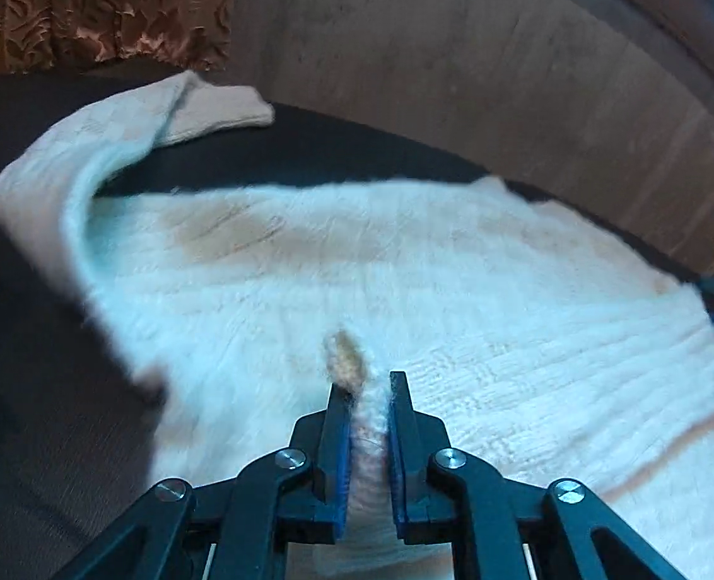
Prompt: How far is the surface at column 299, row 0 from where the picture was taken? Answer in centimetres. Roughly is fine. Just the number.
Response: 46

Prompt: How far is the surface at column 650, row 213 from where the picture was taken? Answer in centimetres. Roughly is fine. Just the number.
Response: 60

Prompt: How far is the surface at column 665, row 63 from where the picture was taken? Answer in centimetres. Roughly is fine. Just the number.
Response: 39

